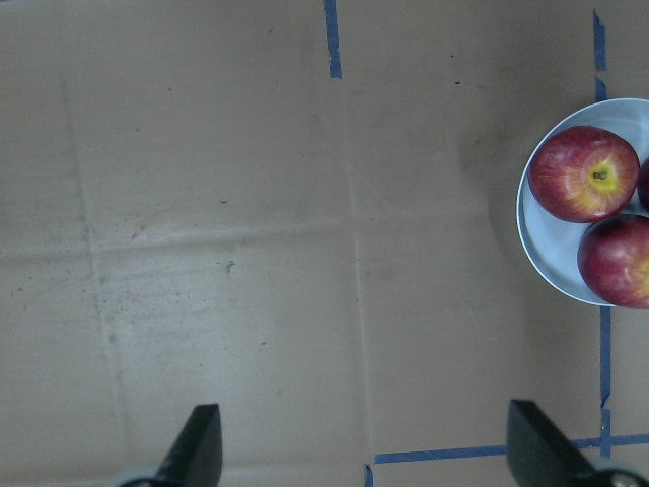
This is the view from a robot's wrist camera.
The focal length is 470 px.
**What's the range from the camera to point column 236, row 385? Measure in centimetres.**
46.5 cm

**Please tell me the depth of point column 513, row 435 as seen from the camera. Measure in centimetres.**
14.1 cm

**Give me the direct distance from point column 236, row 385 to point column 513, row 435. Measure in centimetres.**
36.4 cm

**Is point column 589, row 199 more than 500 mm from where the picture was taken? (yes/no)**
no

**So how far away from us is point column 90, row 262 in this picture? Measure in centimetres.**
45.0 cm

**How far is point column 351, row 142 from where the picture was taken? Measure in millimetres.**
431 mm

